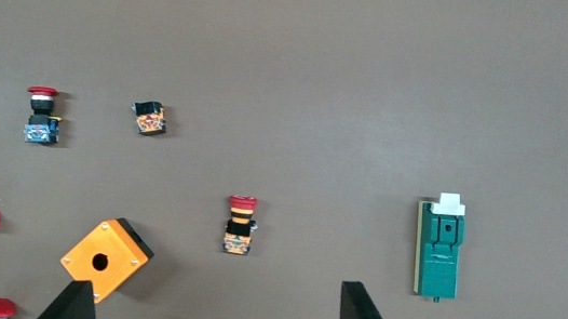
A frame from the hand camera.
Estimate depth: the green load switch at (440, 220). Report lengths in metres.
0.517 m

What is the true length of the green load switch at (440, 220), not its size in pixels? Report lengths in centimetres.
13.8 cm

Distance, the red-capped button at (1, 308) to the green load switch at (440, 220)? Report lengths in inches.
23.3 in

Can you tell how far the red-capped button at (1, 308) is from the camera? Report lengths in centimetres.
56.7 cm

